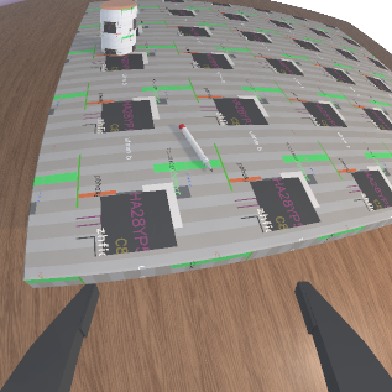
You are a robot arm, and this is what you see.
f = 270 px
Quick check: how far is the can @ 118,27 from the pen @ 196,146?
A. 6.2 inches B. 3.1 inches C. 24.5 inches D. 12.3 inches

D

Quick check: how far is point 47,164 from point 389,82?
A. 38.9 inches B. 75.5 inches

A

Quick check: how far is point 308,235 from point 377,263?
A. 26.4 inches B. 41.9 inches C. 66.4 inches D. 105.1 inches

B

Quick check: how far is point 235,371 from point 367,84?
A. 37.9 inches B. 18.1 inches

A

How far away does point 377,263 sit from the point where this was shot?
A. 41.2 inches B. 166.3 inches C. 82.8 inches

A

